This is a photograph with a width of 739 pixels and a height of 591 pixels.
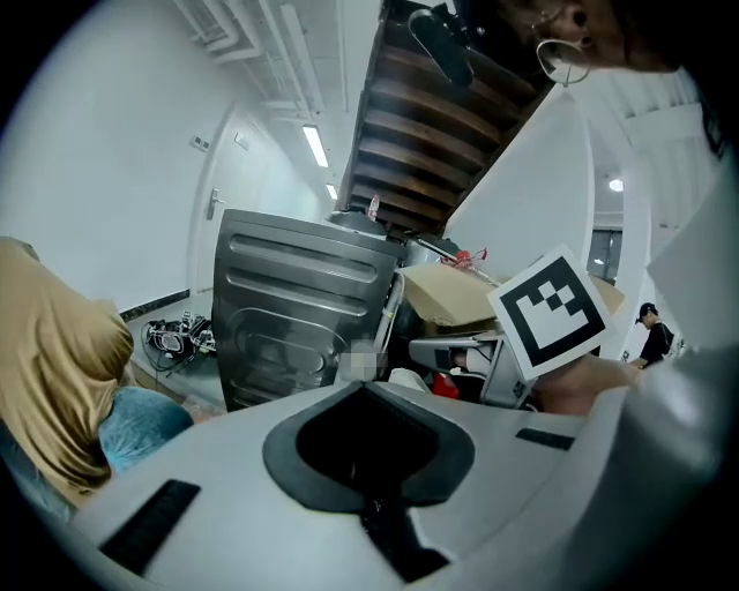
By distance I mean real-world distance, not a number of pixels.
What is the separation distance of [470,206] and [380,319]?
2.09 metres

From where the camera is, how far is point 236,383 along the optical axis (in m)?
0.52

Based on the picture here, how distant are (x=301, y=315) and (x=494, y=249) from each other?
1614 mm

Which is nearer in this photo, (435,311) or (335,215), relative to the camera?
(435,311)

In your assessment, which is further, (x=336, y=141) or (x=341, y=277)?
(x=336, y=141)

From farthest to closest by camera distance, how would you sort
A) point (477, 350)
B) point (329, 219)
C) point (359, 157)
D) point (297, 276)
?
point (359, 157)
point (329, 219)
point (297, 276)
point (477, 350)

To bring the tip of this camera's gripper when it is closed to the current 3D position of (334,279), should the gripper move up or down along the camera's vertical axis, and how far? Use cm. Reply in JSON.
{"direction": "up", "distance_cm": 9.1}

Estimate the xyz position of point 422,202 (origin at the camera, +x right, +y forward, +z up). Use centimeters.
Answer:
(68.2, 196.3, 114.7)

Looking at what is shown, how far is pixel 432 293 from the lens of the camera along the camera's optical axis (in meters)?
0.47

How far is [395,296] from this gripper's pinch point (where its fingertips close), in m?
0.39

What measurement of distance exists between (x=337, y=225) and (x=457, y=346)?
122.5cm

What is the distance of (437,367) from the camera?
0.15 m

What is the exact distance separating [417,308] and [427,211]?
2029 mm

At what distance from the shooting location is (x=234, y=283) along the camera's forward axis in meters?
0.43

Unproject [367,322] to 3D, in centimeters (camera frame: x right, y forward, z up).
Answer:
(0.2, 47.3, -7.7)

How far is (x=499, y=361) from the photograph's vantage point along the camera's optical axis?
98 mm

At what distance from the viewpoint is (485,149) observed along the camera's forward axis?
3.795 ft

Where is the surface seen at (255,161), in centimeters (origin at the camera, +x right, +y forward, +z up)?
(-150.0, 175.9, 180.4)

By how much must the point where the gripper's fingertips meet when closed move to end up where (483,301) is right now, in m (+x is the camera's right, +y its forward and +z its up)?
(0.275, 0.268, 0.035)

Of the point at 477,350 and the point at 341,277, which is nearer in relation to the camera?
the point at 477,350

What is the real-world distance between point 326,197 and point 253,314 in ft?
18.38

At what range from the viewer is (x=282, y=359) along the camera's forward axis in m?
0.49

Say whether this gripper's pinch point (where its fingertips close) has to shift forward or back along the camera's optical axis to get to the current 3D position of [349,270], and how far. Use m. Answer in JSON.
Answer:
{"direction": "forward", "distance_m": 0.326}

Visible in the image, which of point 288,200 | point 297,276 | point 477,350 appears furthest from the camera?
point 288,200

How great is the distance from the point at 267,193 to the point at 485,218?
3044mm

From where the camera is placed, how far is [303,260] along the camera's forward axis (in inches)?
16.69

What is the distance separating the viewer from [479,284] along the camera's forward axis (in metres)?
0.48
